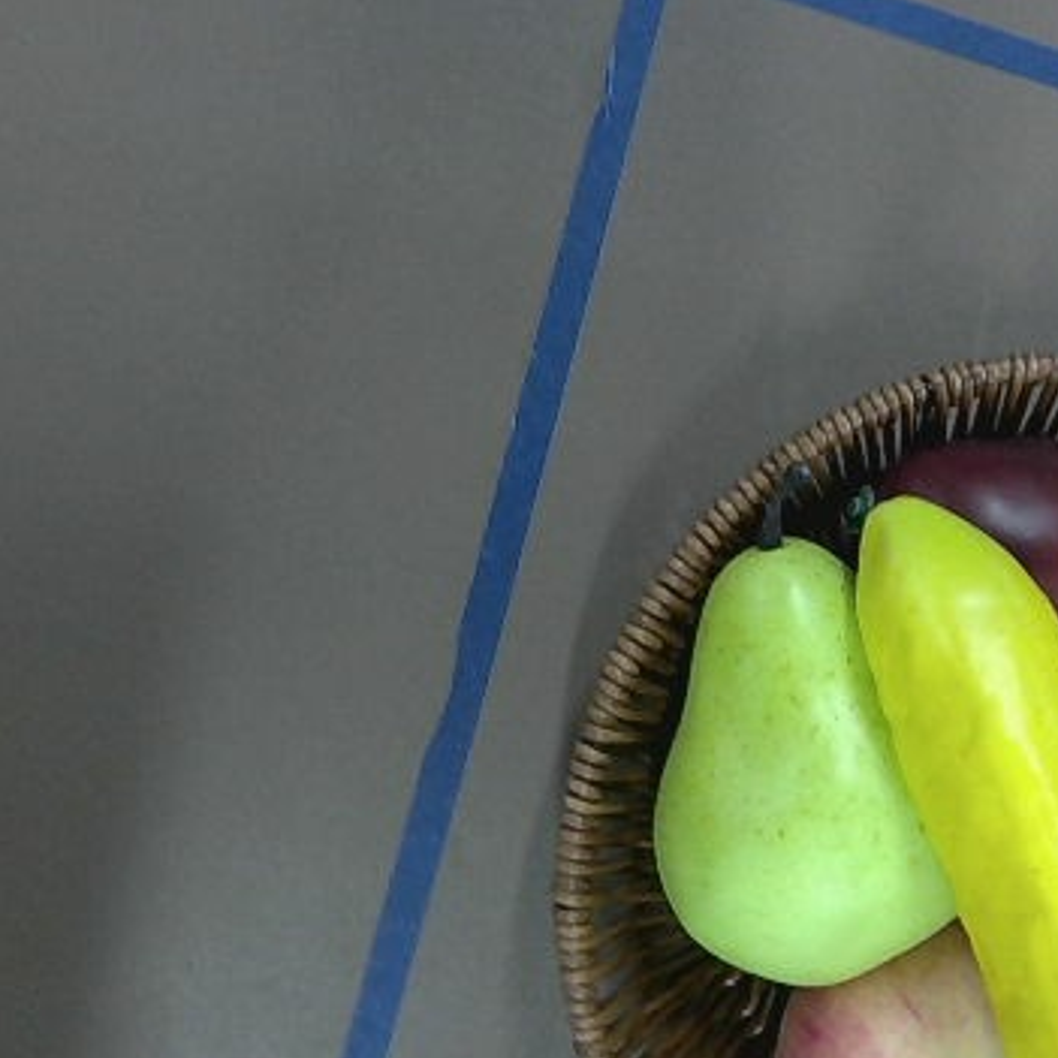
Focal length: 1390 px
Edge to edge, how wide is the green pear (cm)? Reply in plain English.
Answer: Close to 5.2 cm.
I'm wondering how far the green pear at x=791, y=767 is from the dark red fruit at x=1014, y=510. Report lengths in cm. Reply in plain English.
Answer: Estimated: 7.4 cm.
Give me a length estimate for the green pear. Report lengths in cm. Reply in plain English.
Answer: I'd guess 8.4 cm.
